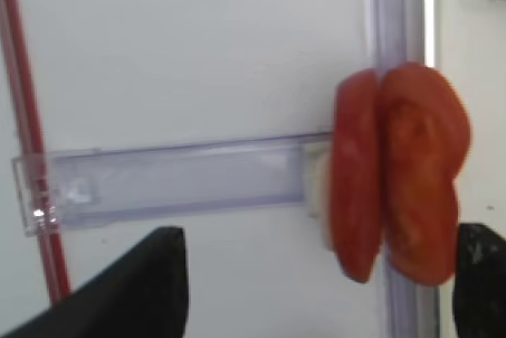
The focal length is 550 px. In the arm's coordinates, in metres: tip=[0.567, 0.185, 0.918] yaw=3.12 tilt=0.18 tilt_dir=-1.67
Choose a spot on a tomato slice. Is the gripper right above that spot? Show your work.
Tomato slice: at (354, 203)
Where the gripper would land: (314, 162)
Gap right in the image ≈ 0.013 m
Gap up in the image ≈ -0.011 m
Image right, in the arm's axes = (cos(yaw), sin(yaw)) = (cos(3.12), sin(3.12)) = (-1.000, 0.022)
Image up, in the arm's axes = (-sin(yaw), cos(yaw)) = (-0.022, -1.000)
Move = gap right × image right + gap up × image up = 0.013 × (-1.000, 0.022) + (-0.011) × (-0.022, -1.000) = (-0.013, 0.011) m
New position = tip + move = (0.567, 0.185) + (-0.013, 0.011) = (0.554, 0.196) m
Distance to move = √((-0.013)² + 0.011²) = 0.017 m
Lined up (within 0.02 m)? 0.017 < 0.02, so yes
